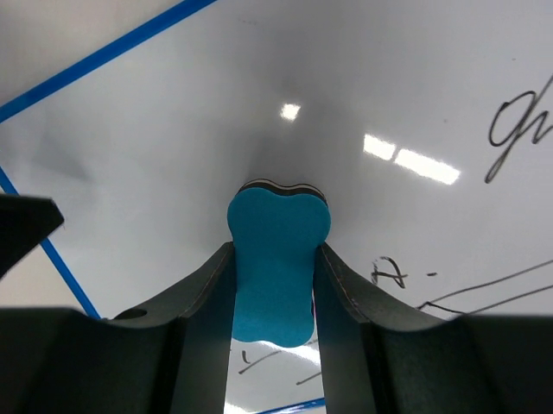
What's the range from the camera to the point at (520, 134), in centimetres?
13.6

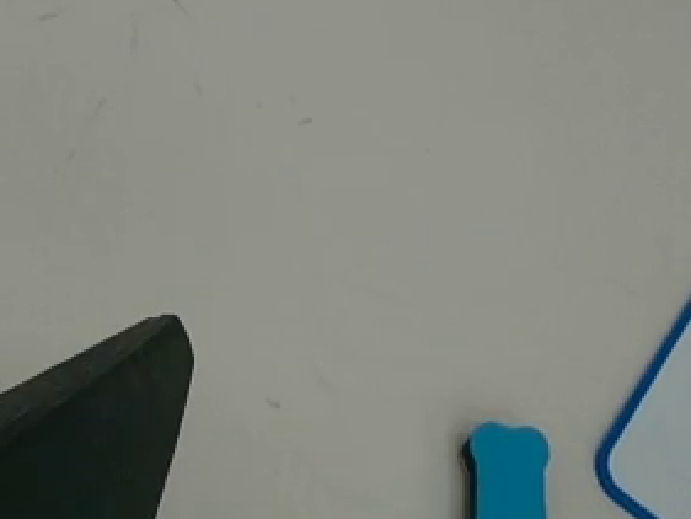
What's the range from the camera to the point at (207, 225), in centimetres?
52.4

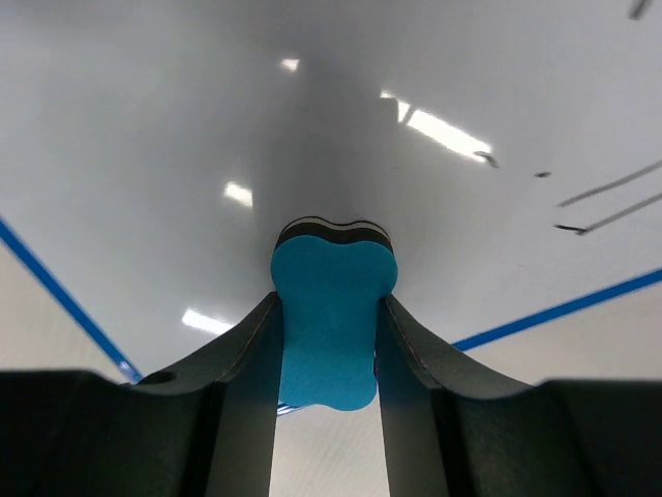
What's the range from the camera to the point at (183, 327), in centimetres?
16.2

